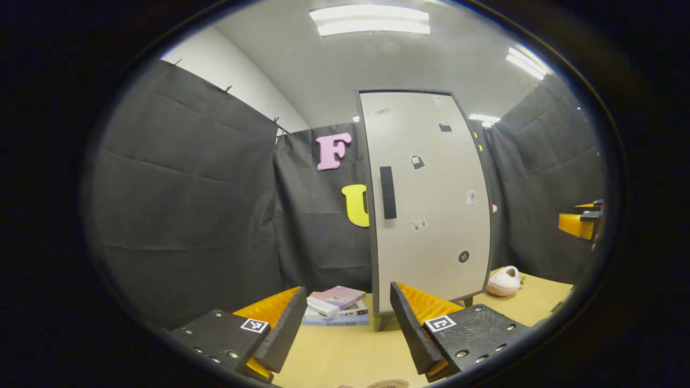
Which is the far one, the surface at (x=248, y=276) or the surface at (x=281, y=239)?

surface at (x=281, y=239)

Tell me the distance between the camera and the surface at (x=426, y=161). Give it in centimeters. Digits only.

46.8

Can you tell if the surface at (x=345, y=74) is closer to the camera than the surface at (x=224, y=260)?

No

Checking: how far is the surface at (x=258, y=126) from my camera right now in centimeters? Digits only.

119.3

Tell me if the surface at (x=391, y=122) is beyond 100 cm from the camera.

No

